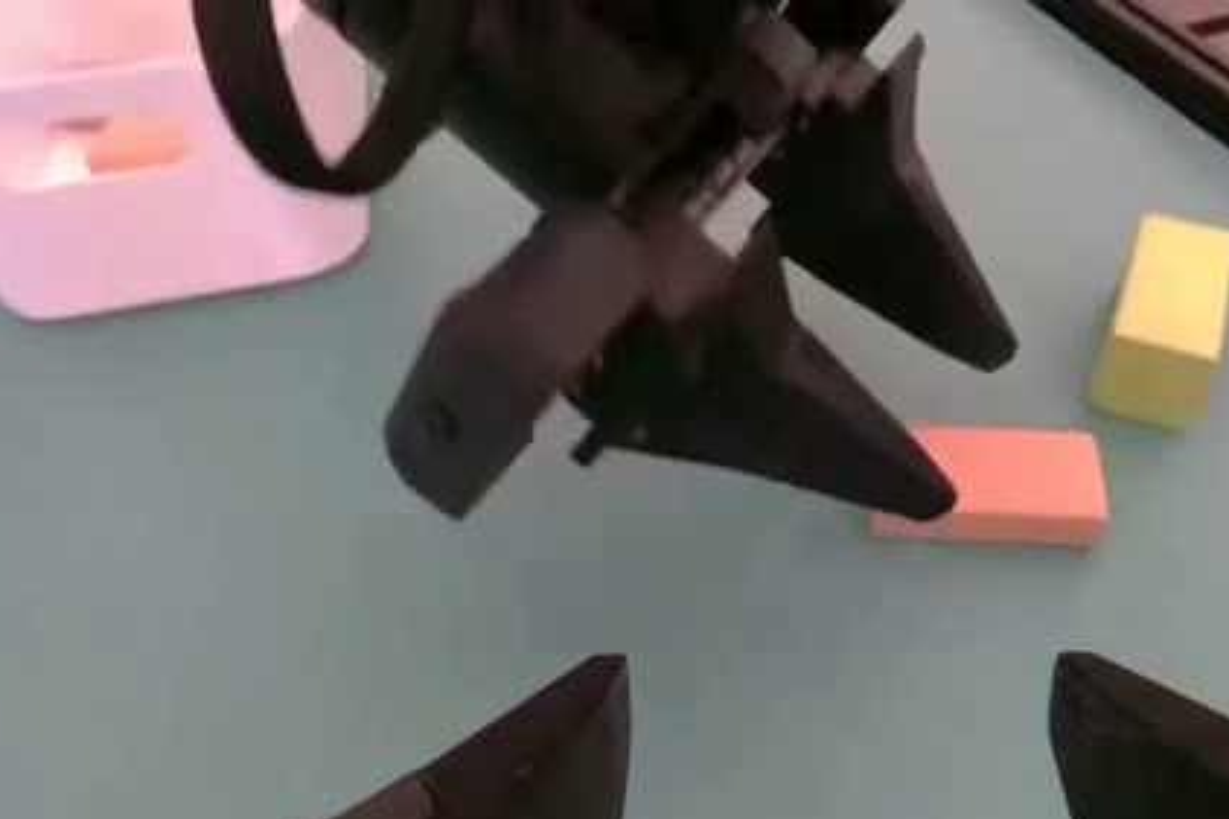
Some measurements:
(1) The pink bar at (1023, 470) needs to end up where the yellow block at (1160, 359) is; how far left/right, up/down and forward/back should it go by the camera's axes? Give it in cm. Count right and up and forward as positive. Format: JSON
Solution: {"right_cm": 4.3, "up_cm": 3.2, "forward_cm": 1.3}
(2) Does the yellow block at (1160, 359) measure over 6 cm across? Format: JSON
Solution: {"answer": false}
